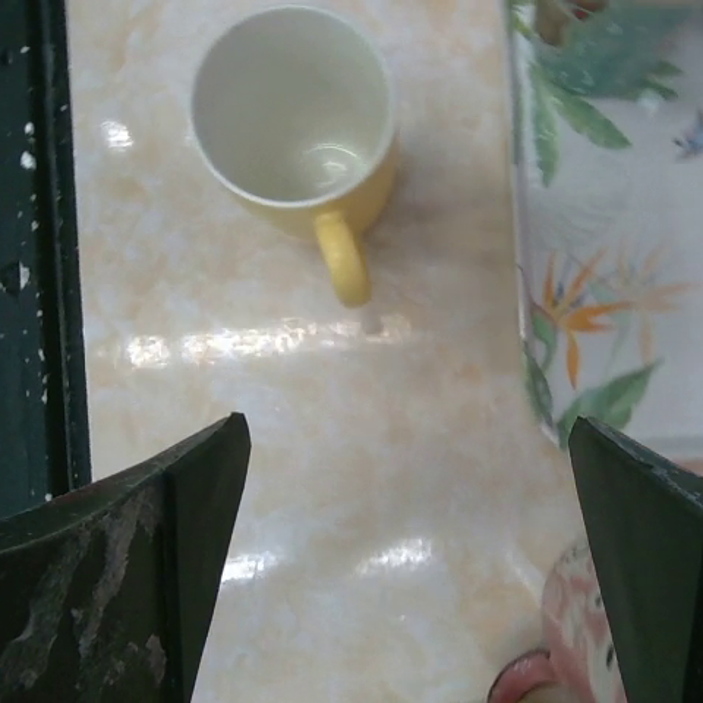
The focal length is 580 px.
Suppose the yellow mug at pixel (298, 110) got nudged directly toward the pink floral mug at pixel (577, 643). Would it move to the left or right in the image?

right

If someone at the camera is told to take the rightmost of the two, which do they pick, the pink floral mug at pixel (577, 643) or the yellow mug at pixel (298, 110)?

the pink floral mug

